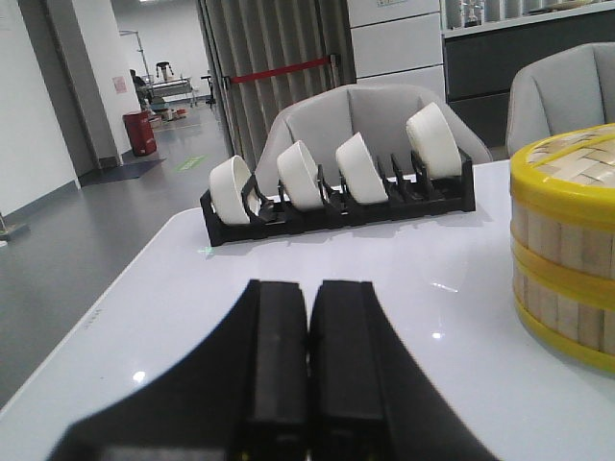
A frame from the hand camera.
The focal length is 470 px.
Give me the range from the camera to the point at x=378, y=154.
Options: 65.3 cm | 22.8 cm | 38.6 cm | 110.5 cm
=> 110.5 cm
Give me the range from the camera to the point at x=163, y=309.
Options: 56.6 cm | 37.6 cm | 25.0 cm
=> 56.6 cm
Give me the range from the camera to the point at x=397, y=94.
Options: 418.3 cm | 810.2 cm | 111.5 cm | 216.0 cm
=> 111.5 cm
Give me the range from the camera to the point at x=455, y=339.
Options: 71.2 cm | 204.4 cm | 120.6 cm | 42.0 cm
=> 42.0 cm
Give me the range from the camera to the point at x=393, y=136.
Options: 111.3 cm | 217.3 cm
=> 111.3 cm
